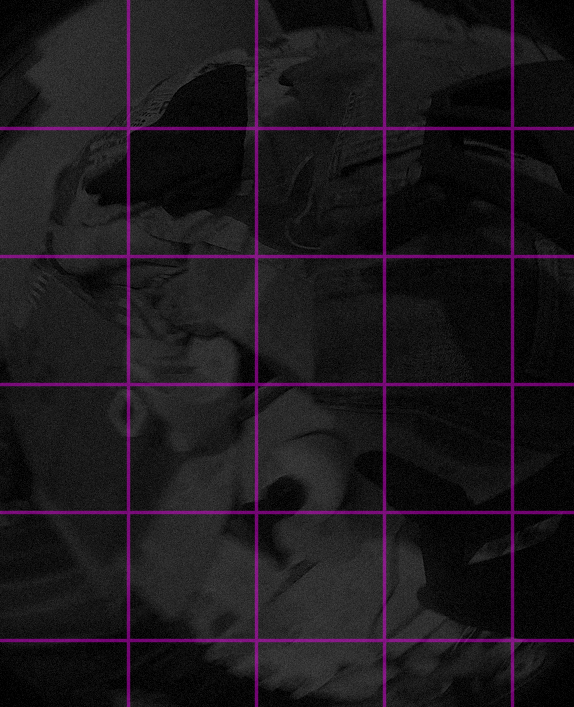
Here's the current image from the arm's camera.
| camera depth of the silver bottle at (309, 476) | 6.7 inches |
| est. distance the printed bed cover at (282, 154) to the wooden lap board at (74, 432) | 16.7 inches |
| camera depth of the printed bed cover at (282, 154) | 8.4 inches |
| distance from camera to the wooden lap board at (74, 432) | 11.0 inches |
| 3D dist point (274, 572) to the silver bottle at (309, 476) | 8.4 inches |
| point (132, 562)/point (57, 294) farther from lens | Point (57, 294) |
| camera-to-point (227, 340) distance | 11.1 inches |
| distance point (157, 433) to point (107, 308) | 9.3 inches |
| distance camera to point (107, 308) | 14.1 inches |
